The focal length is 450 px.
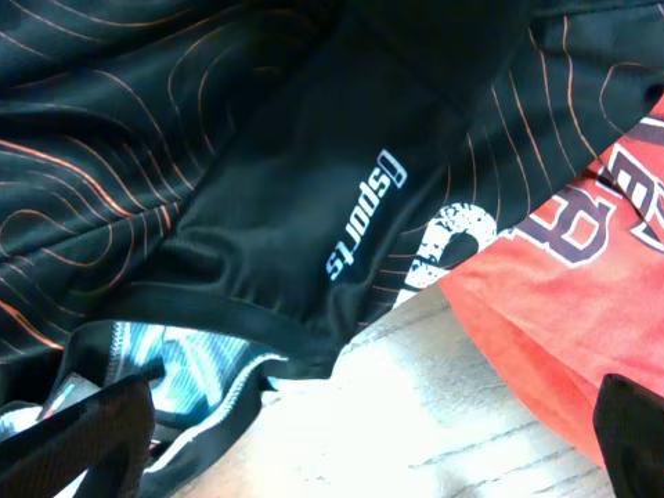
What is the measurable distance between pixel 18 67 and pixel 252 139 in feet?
0.336

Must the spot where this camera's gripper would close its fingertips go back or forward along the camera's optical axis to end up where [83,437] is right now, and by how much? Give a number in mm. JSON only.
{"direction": "back", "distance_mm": 17}

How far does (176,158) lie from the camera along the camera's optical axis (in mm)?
199

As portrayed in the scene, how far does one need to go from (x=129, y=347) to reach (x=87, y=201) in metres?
0.067

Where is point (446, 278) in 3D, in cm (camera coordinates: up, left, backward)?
(-1.3, -5.2, -19.9)

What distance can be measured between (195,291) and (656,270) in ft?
0.666

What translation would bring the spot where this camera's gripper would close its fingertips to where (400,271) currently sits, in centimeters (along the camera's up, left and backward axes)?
(2.5, -2.1, -9.1)

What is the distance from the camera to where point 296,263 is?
19.5cm

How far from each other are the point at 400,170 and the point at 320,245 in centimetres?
4.6

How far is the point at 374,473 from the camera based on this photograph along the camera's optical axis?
0.716 ft

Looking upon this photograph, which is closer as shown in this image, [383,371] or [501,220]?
[501,220]

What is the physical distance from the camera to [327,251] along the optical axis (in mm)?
192

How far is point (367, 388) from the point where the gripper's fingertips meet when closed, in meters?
0.122

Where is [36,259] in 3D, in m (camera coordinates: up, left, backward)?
(-0.005, 0.132, -0.213)

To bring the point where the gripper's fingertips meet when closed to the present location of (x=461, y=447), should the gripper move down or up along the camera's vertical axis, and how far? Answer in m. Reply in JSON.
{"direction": "down", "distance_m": 0.062}

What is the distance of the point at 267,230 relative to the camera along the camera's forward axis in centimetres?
19.3

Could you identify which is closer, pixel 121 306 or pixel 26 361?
pixel 121 306

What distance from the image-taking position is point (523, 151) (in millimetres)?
172

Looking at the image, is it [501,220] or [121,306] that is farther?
[121,306]

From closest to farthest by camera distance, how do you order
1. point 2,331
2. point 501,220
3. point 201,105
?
point 501,220 → point 201,105 → point 2,331

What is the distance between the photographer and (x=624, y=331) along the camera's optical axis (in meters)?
0.191

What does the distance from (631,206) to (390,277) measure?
0.109 meters

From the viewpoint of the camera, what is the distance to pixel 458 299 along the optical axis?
20.1cm

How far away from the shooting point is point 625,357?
0.628 ft

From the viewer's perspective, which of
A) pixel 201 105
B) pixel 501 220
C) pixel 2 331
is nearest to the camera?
pixel 501 220

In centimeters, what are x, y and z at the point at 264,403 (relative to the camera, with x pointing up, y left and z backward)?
(-7.3, 3.1, -21.7)

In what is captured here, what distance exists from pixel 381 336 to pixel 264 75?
0.125 meters
